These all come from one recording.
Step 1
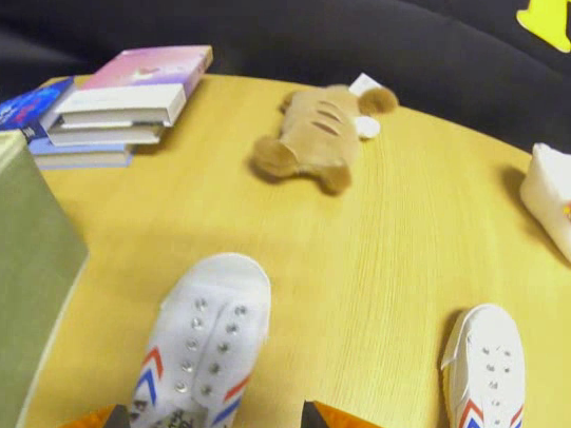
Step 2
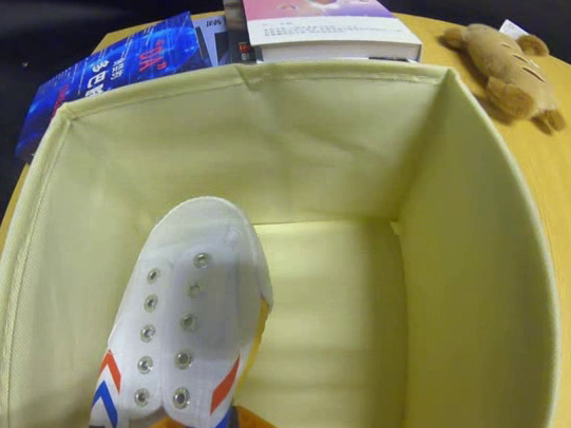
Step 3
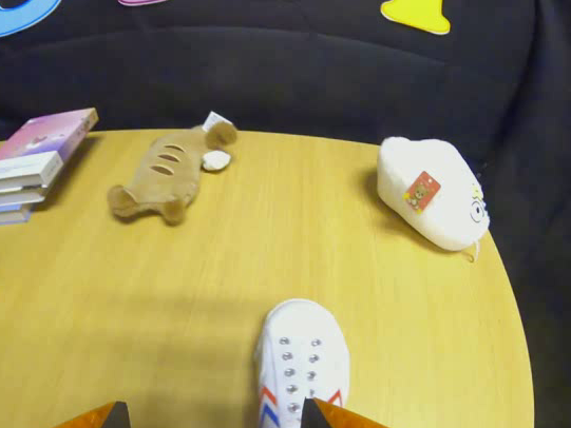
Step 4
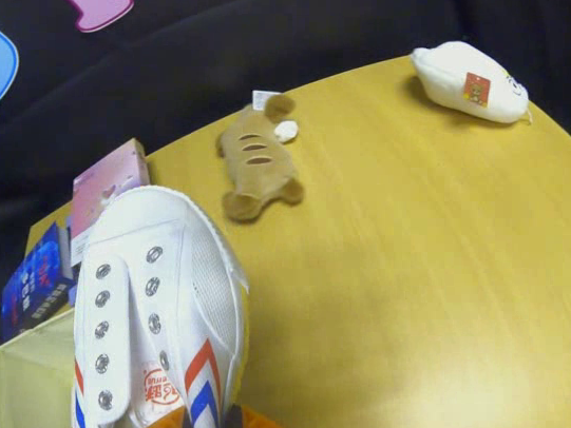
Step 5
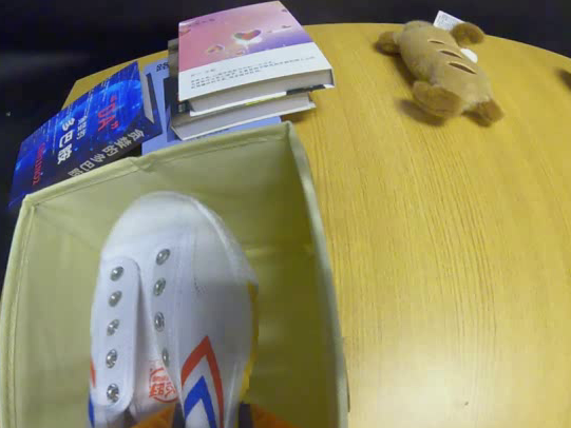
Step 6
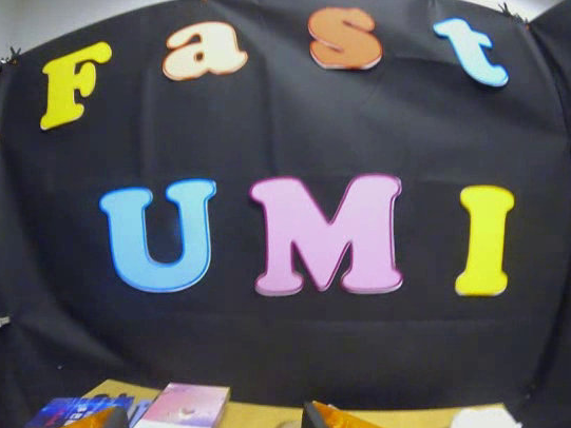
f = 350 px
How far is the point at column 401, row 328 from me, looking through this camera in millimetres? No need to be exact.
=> 813
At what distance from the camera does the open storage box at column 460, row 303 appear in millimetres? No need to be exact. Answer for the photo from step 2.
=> 152
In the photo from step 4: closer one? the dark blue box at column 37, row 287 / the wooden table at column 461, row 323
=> wooden table
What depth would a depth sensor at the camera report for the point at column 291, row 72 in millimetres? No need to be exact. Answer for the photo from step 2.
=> 144
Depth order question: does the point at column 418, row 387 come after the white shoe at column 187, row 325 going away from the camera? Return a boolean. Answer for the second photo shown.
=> true
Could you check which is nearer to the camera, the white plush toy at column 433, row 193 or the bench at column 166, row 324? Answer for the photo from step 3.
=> bench
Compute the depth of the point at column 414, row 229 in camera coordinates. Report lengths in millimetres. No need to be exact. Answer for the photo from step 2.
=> 232
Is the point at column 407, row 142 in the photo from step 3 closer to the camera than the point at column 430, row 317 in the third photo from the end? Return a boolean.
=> false
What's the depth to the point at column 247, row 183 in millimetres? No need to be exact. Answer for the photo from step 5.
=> 226
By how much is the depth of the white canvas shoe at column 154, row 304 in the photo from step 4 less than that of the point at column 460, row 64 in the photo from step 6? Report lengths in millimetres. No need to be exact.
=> 704
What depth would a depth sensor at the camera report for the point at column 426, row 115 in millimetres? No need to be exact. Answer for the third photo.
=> 749
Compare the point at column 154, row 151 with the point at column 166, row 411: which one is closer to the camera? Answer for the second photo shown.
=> point at column 166, row 411
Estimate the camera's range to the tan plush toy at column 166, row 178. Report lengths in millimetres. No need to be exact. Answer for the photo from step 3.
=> 464
